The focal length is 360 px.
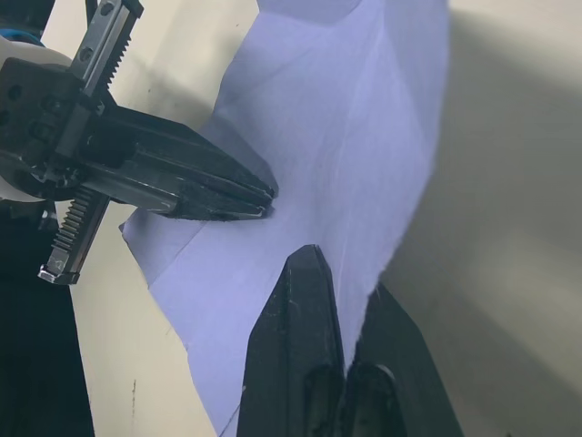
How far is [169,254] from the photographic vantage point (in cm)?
15.6

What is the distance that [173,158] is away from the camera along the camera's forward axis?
0.120 meters

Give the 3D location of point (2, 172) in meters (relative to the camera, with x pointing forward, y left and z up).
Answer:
(0.129, 0.106, 0.016)

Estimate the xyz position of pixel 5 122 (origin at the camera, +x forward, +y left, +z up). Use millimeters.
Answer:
(119, 97, 32)

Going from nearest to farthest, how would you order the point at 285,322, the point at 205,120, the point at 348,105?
1. the point at 285,322
2. the point at 348,105
3. the point at 205,120

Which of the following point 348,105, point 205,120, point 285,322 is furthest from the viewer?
point 205,120

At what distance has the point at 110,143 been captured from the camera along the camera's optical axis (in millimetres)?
125

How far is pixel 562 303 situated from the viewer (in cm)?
7.3

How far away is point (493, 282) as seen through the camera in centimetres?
8.1

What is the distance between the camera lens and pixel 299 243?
4.40 inches

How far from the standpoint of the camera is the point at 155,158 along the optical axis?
0.399ft

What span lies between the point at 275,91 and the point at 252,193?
0.142 ft

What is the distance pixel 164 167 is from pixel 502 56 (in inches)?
4.11

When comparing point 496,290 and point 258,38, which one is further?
point 258,38

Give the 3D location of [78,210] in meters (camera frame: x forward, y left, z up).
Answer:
(0.145, 0.087, 0.002)

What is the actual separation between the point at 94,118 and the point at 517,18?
135 millimetres

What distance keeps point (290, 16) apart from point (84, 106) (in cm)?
8.4

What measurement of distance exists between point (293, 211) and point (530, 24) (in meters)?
0.080

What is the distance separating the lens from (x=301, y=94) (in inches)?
4.94

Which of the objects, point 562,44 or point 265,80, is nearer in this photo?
point 562,44

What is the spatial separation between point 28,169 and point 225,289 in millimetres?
79

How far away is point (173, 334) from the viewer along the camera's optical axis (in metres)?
0.143

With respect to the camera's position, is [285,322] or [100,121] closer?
[285,322]
